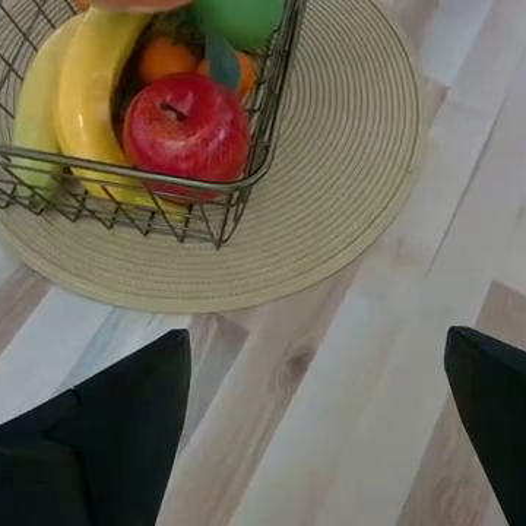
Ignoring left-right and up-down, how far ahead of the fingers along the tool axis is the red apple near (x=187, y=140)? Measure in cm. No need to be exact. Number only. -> 19
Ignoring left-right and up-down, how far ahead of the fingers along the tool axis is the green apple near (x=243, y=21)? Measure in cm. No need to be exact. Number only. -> 29
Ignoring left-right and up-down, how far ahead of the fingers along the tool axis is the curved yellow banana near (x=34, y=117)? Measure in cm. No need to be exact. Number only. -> 23
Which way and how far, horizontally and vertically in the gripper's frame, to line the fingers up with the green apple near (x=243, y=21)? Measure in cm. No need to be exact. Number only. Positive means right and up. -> (-3, 11)
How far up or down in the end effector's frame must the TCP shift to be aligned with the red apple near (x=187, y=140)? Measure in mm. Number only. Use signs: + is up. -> 31
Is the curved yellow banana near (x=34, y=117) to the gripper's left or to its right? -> left
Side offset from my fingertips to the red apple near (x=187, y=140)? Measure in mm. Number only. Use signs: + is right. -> -62
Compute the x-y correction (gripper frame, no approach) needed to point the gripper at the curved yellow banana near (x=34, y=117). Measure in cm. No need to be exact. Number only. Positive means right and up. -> (-17, 4)
